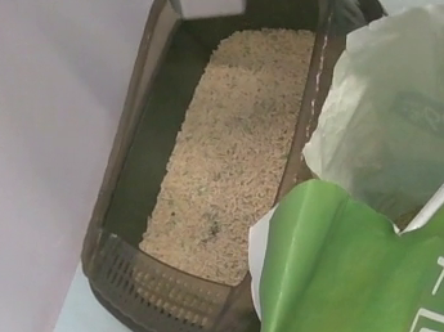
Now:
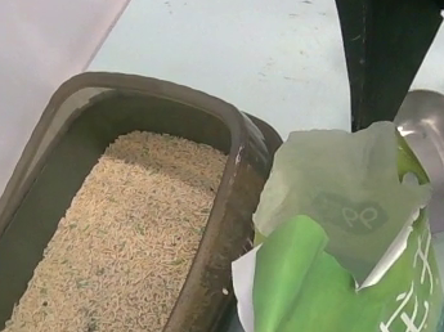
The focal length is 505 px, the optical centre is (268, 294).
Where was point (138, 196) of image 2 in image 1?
[244, 97]
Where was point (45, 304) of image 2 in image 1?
[173, 214]
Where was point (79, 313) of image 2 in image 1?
[202, 218]
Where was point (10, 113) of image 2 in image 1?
[124, 42]
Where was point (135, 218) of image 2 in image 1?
[243, 119]
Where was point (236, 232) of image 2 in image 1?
hidden
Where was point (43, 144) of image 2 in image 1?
[149, 60]
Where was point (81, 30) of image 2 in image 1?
out of view
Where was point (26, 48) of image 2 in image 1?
out of view
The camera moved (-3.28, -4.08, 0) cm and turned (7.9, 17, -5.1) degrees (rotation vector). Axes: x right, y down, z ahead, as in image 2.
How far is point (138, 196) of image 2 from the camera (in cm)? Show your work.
Match in image 1: (244, 97)
Lens distortion: small
Without the rotation = (244, 97) rotated by (-7.9, -17, 5.1) degrees = (107, 158)
Shift in y = 158 - 196 = -38 px
Pixels from centre = 158 - 294 = -136 px
Depth = (focal length * move down - pixels from centre * move ahead) / shift = (505 * (-4.08) - (-136) * 0) / (-38) = (-2060.4 - 0) / (-38) = -2060.4 / (-38) = 54.2 cm
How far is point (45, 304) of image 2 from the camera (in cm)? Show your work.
Match in image 1: (173, 214)
Lens distortion: small
Without the rotation = (173, 214) rotated by (-7.9, -17, 5.1) degrees = (12, 264)
Shift in y = 264 - 304 = -40 px
Pixels from centre = 264 - 294 = -30 px
Depth = (focal length * move down - pixels from centre * move ahead) / shift = (505 * (-4.08) - (-30) * 0) / (-40) = (-2060.4 - 0) / (-40) = -2060.4 / (-40) = 51.5 cm
